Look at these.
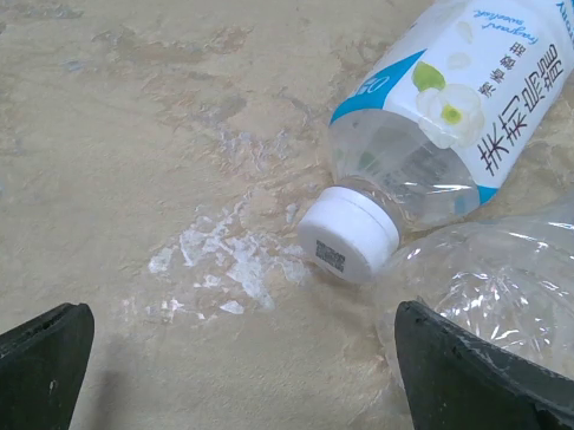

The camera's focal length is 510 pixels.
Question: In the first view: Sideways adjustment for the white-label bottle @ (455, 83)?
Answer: 3 inches right

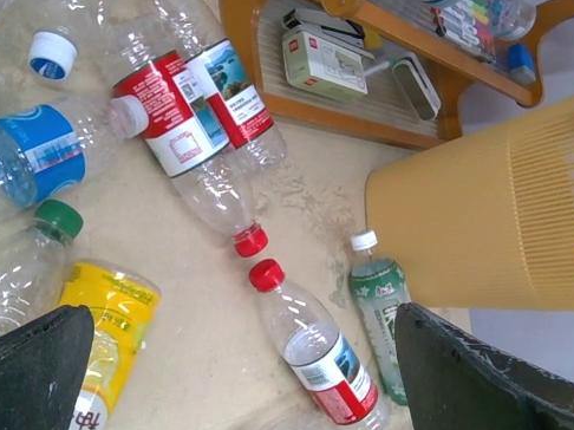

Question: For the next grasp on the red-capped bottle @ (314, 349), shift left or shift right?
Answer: right

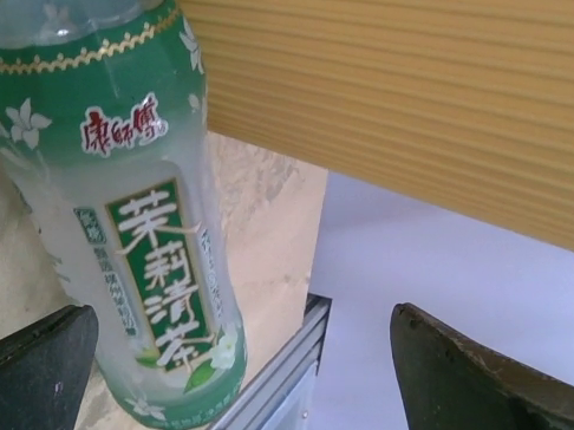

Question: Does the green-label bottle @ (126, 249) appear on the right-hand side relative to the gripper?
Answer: no

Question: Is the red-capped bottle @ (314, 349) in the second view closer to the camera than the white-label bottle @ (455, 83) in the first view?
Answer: no

